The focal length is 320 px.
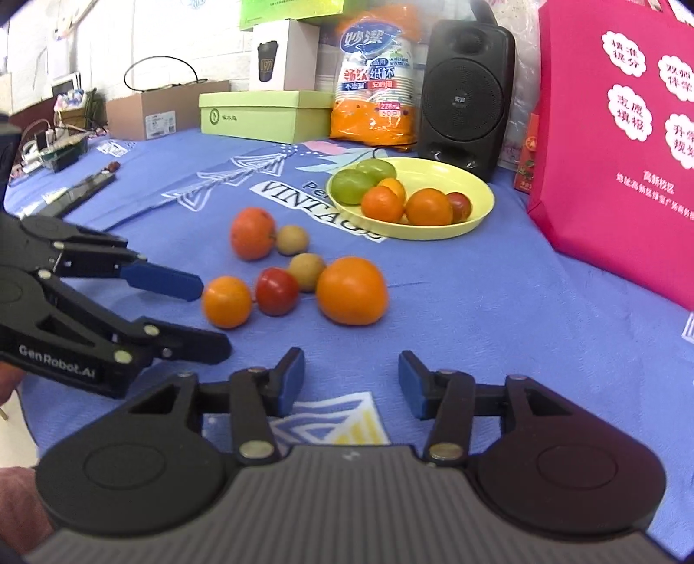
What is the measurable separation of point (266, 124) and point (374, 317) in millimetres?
487

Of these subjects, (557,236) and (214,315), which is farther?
(557,236)

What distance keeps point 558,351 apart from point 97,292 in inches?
14.44

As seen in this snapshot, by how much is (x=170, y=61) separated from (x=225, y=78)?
1.113 ft

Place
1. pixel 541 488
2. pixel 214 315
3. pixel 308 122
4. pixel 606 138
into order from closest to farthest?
pixel 541 488 < pixel 214 315 < pixel 606 138 < pixel 308 122

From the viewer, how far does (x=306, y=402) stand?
0.16 m

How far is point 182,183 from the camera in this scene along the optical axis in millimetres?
393

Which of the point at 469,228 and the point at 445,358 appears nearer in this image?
the point at 445,358

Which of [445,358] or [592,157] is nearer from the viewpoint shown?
[445,358]

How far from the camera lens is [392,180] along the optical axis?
0.33 metres

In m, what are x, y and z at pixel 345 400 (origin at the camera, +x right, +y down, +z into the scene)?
(-0.002, 0.063, 0.161)

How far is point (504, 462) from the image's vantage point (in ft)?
0.16

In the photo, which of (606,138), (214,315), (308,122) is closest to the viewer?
(214,315)

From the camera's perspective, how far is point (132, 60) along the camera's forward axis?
911 mm

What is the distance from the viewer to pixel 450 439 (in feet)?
0.20

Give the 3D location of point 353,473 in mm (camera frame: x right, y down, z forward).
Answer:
(1, 35, 51)

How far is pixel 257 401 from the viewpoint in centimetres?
7.6

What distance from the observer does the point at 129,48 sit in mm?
886

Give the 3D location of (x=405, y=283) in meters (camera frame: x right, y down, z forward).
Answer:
(0.043, 0.004, 0.248)

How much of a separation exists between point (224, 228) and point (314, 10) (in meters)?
0.48

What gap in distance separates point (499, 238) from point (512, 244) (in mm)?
15

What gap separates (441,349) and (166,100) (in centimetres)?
81.3

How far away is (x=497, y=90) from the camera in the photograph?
1.156ft
